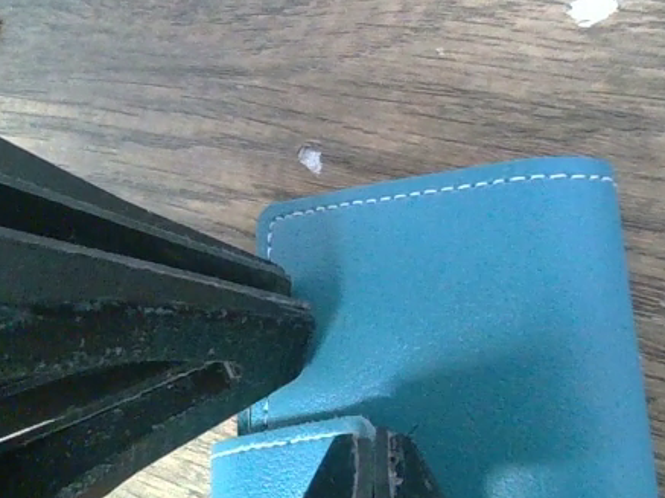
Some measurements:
[request] depth from camera for the surface at <200, 139>
(Unit: millimeters) Just the number.
[reply] 147
[request] depth of the surface at <419, 287>
(Unit: millimeters) Just the number.
[reply] 99
[request] what is distance of the surface at <206, 497> to the camera
(Unit: millimeters) Just the number.
[reply] 135
[request] I'd like the distance from the camera to the surface at <356, 489>. (Unit: millimeters) Just the number.
[reply] 74
